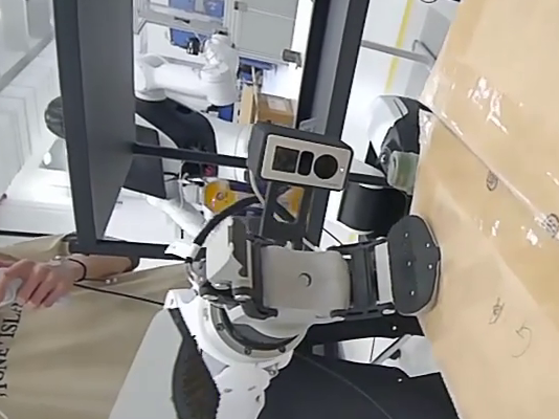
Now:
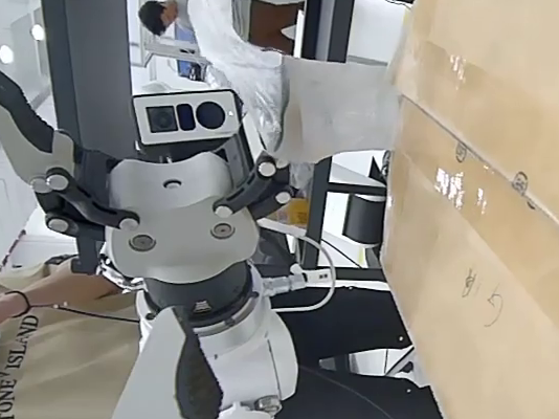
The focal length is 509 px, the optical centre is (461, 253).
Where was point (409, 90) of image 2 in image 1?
[439, 108]
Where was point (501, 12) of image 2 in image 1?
[558, 46]
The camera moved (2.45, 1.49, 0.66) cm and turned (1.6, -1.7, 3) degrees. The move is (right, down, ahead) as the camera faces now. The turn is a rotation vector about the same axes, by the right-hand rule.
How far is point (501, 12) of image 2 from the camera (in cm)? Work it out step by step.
In image 1: (558, 46)
Lens distortion: too large to triangulate
Estimated depth ~ 19.3 cm
